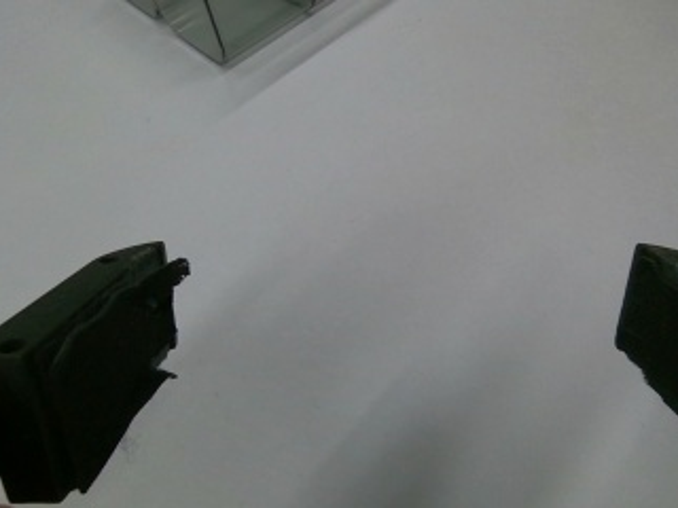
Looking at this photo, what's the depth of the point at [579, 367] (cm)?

Roughly 15.2 cm from the viewpoint.

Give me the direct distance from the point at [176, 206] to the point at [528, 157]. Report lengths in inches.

The distance is about 6.0 in.

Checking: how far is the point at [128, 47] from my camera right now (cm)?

Estimated at 25.5 cm.

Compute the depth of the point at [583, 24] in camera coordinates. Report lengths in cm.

Somewhere near 23.5 cm.

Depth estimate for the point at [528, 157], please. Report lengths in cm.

Roughly 19.6 cm from the viewpoint.

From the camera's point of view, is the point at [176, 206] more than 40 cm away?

no

